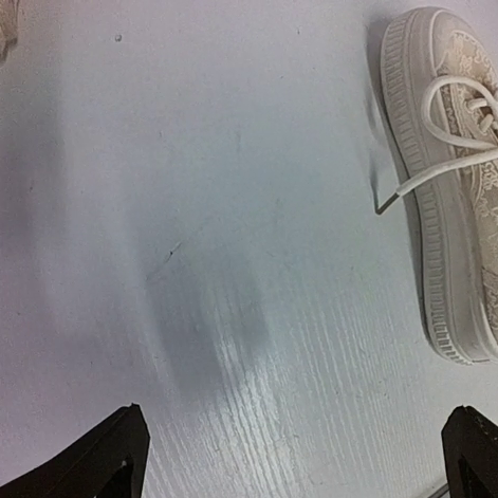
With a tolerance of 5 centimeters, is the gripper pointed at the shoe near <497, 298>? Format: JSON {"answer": false}
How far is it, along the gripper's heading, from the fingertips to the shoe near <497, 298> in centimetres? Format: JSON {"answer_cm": 9.1}
